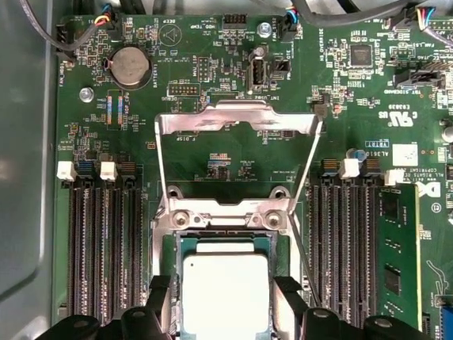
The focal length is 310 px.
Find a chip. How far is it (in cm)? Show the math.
Pixel: (360, 51)
Opposite edges: (361, 44), (361, 66)
Apparent size = 66 - 44 = 22 px
True size ≈ 1.2 cm
Depth = focal length · true size / apparent size = 310 · 1.2 / 22 = 16.9 cm
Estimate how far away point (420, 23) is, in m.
0.149
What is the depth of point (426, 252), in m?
0.162
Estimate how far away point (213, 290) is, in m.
0.149
